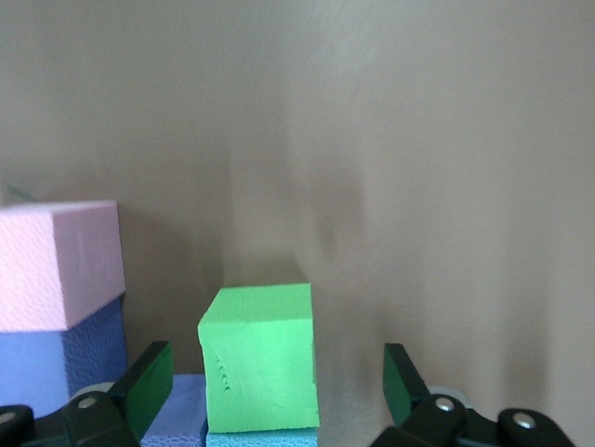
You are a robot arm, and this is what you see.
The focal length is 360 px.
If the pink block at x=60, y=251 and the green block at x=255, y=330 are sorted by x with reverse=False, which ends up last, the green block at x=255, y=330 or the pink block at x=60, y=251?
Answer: the green block
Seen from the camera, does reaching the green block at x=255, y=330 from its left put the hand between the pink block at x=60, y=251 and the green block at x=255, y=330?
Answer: yes
